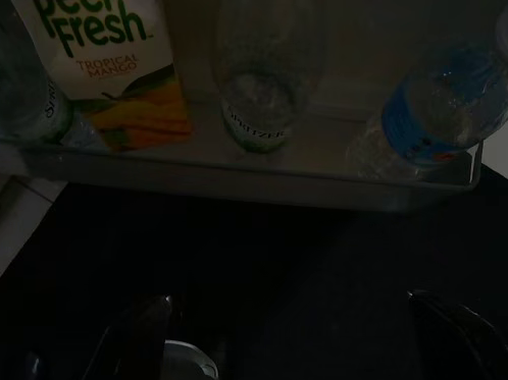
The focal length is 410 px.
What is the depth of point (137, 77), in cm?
22.3
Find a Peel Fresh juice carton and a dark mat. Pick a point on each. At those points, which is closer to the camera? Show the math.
Peel Fresh juice carton: at (114, 62), depth: about 20.7 cm
Dark mat: at (335, 265), depth: about 62.3 cm
Comparison: 20.7 < 62.3
Closer: Peel Fresh juice carton
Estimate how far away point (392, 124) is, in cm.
24.6
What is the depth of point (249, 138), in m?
0.275
